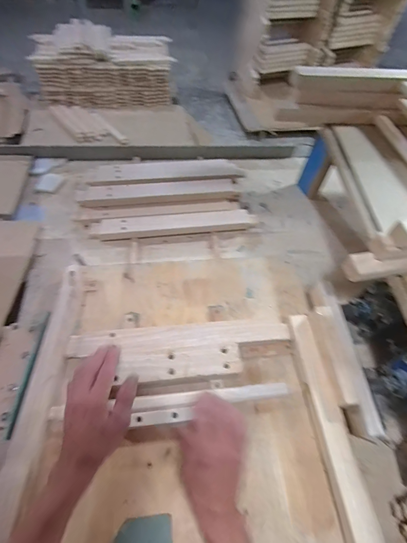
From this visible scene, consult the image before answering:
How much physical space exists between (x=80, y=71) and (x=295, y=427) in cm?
239.2

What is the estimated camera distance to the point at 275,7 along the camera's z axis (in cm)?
205.3

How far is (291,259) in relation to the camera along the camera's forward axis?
782mm

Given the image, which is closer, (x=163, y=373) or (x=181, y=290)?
(x=163, y=373)

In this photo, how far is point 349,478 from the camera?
0.497m

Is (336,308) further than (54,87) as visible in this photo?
No

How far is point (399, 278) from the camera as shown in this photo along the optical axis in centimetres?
54.7

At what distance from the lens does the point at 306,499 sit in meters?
0.500

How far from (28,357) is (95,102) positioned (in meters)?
2.163

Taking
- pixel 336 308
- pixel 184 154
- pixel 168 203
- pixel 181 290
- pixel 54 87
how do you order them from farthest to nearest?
pixel 54 87 → pixel 184 154 → pixel 168 203 → pixel 181 290 → pixel 336 308

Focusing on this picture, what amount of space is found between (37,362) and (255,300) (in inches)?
17.34

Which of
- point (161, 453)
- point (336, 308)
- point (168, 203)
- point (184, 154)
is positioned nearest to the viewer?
point (161, 453)

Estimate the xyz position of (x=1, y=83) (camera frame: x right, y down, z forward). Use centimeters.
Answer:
(-137.5, -128.4, 211.2)

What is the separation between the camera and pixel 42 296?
2.126ft

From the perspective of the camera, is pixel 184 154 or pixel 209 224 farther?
pixel 184 154

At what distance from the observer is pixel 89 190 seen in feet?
2.587

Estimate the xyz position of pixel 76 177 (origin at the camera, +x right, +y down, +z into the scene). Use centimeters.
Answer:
(-37.2, -27.6, 90.7)

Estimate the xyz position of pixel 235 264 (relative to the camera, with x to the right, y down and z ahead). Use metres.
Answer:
(0.074, -0.016, 0.727)

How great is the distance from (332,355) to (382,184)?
14.89 inches

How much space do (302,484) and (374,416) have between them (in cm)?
16.6

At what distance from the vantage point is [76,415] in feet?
1.252

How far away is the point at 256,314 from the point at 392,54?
2438 mm

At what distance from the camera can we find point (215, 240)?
811mm
